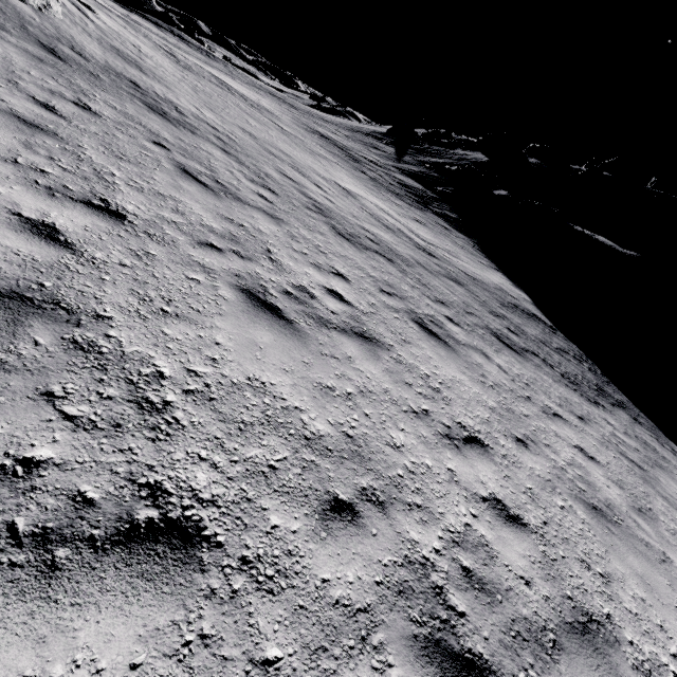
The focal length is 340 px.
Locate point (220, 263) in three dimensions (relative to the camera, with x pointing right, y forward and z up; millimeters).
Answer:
(-1703, 4887, 1077)

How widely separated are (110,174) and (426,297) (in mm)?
7559

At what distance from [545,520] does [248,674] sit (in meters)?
4.03

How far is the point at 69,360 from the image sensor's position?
258 cm

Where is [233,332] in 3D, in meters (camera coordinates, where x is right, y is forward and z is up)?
(-1.20, 3.86, 0.07)

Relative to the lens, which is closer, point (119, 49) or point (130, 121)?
point (130, 121)

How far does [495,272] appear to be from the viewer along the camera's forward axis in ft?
61.6

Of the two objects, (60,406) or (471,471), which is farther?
(471,471)

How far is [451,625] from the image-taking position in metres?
2.58

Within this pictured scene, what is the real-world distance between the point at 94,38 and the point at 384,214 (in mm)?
12498

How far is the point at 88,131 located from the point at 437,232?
17653 millimetres

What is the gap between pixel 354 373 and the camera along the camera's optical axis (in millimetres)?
4562

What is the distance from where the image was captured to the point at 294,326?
467cm

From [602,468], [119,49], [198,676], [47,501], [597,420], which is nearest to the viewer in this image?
[198,676]

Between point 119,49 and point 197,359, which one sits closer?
point 197,359

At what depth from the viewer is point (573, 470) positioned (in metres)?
5.92

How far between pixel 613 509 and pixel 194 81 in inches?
871

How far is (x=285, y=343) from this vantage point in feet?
13.9

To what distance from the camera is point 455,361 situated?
22.8 ft

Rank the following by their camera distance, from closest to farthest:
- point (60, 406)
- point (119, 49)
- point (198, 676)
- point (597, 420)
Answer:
point (198, 676) → point (60, 406) → point (597, 420) → point (119, 49)

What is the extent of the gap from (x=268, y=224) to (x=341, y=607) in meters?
6.70

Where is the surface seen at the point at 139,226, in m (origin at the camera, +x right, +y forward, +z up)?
(-2.64, 4.48, 1.48)

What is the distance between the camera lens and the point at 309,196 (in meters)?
11.6
